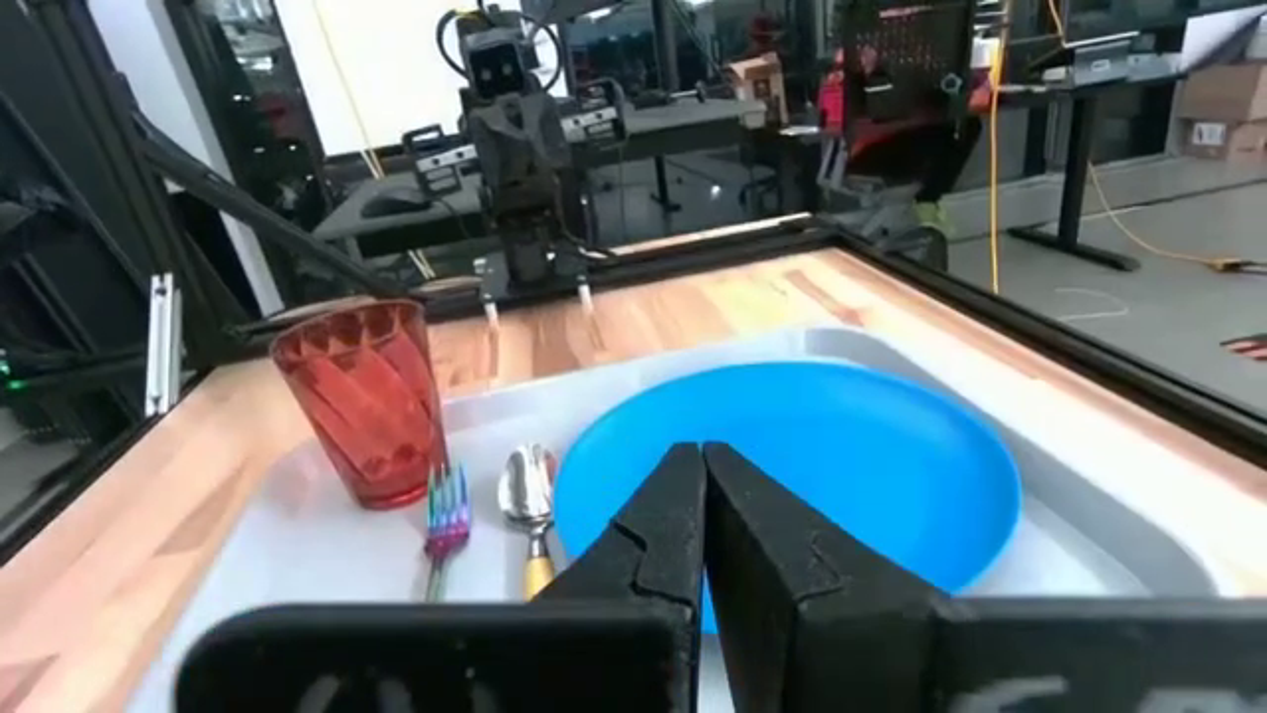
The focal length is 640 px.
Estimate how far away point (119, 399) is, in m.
0.678
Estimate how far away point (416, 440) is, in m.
0.386
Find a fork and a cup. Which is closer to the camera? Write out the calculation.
Fork: pixel (446, 484), depth ≈ 40.1 cm
Cup: pixel (349, 355), depth ≈ 34.5 cm
Comparison: 34.5 < 40.1
Closer to the camera: cup
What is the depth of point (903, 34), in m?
2.070
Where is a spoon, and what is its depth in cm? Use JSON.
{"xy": [525, 486], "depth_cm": 37.1}
